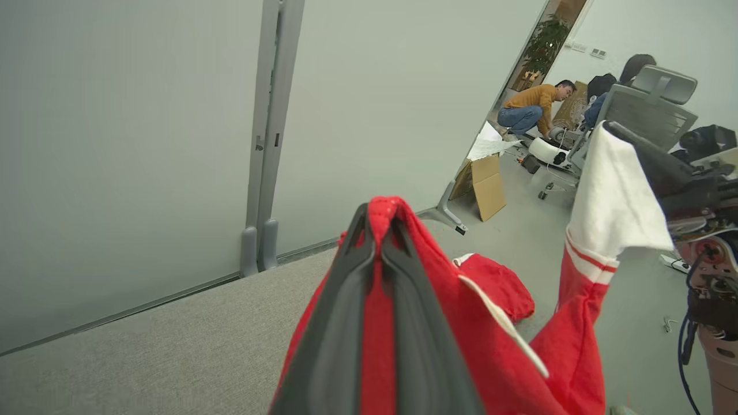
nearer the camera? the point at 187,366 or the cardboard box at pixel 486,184 The point at 187,366, I think.
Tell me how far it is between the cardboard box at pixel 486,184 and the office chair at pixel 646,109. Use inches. Roughly 40.0 in.
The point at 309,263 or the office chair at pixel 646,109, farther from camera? Probably the office chair at pixel 646,109.
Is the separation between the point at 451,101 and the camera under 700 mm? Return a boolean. False
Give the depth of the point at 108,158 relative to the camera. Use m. It's about 0.403 m away.
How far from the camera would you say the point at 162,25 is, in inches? Around 14.2 in.
